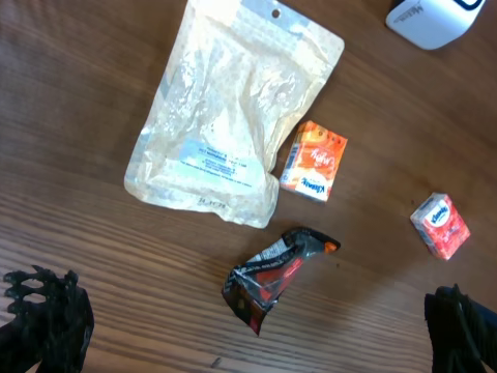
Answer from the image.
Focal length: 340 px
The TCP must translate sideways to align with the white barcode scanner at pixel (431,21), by 8 inches right.
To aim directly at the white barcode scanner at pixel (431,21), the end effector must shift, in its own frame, up.
